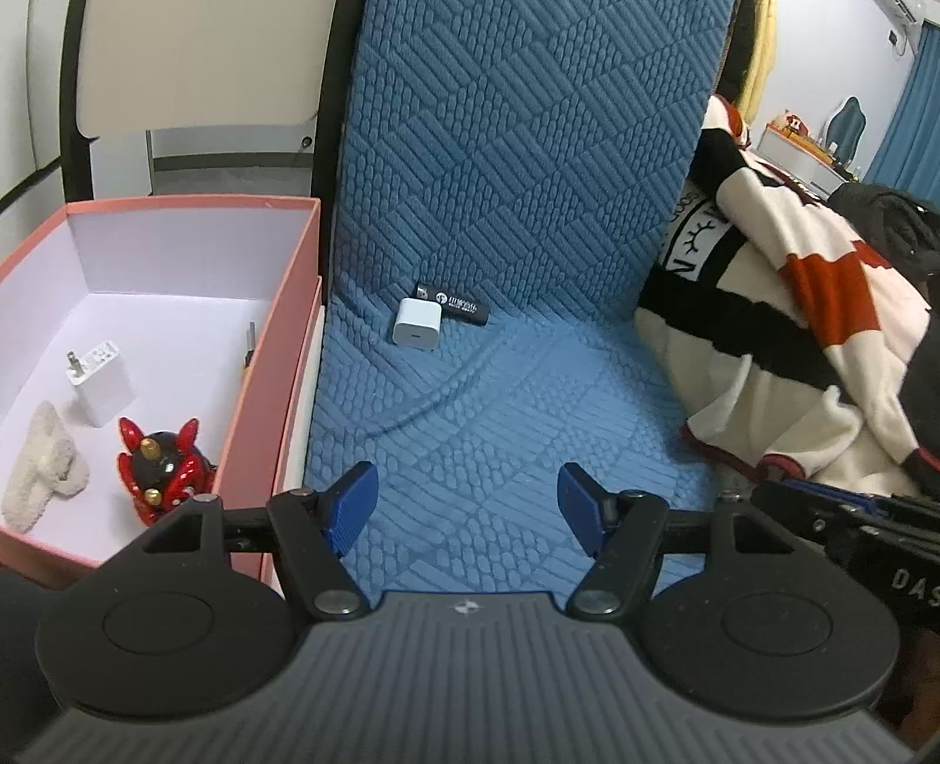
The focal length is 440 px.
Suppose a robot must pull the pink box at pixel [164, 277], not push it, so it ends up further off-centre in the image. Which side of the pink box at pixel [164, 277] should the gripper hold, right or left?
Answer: Left.
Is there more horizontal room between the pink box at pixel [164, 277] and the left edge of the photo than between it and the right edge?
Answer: No.
